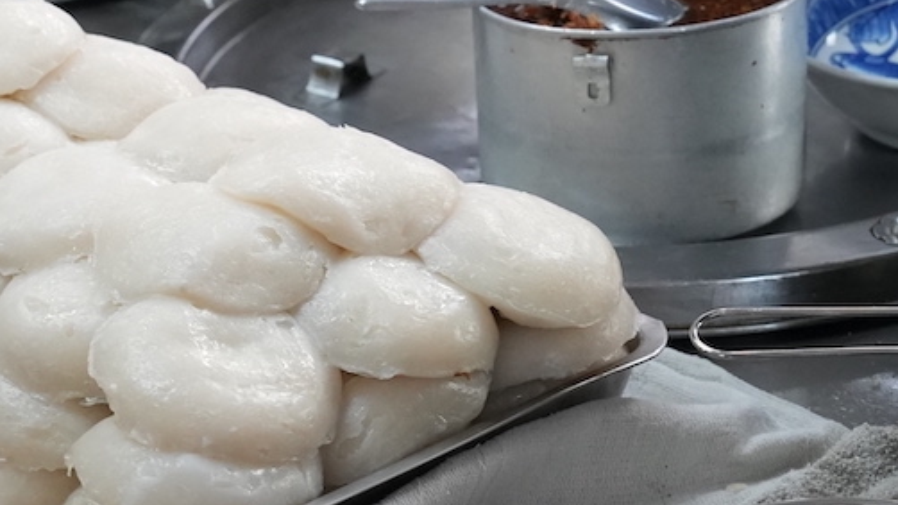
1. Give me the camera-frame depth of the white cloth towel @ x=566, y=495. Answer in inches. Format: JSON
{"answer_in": 56.1}
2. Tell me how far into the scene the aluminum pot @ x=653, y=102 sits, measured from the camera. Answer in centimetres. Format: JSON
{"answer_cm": 160.3}
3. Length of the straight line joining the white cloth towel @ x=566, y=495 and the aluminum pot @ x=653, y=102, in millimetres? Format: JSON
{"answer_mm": 276}
